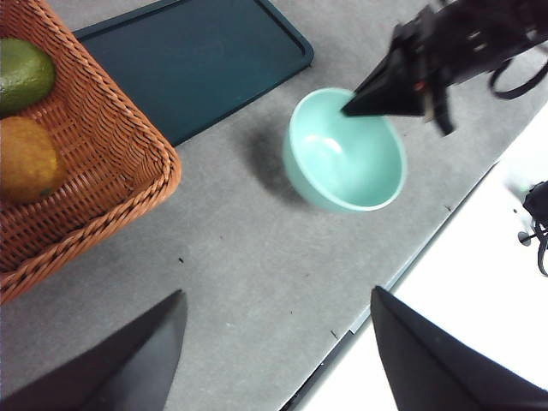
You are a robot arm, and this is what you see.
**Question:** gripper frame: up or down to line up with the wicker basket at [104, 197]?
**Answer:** It's down in the gripper's frame.

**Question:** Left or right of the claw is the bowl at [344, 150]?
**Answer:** Right!

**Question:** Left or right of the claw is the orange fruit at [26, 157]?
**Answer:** Left!

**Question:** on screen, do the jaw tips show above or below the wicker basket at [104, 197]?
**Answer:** In the shot, the jaw tips are below the wicker basket at [104, 197].

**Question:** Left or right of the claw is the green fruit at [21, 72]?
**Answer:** Left!

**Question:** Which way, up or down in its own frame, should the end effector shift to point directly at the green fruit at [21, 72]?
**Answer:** Move up.

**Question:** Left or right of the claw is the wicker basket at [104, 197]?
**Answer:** Left!

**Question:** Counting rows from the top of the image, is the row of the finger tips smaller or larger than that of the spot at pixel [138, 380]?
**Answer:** The row number is smaller for the finger tips.

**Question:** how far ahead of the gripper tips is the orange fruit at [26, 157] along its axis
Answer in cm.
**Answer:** Still 18.4 cm.

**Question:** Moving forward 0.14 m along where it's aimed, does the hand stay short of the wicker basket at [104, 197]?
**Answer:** yes

